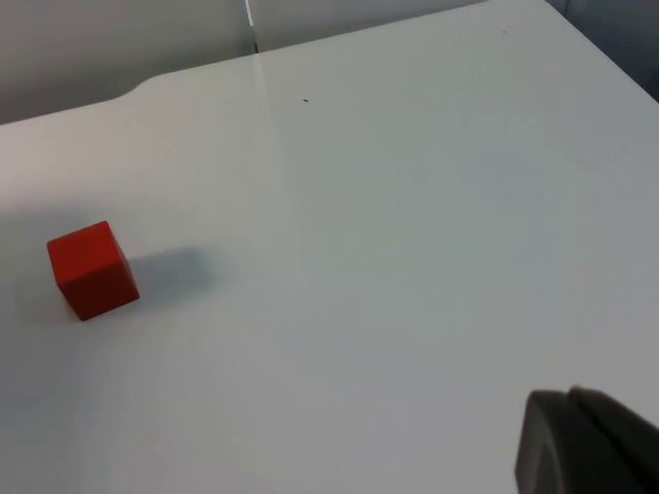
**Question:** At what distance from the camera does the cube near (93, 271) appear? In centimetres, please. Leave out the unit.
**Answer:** 48.0

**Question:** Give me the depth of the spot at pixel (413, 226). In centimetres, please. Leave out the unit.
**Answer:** 54.8

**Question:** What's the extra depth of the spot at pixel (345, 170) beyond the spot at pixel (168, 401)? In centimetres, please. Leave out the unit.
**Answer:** 15.0

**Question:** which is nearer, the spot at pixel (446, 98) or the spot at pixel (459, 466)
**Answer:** spot at pixel (459, 466)

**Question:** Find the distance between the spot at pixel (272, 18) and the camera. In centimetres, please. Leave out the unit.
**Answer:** 75.8

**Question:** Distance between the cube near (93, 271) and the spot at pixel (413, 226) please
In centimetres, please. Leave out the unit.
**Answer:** 26.5

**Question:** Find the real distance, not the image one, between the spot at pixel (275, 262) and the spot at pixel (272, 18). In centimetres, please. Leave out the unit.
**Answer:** 37.1

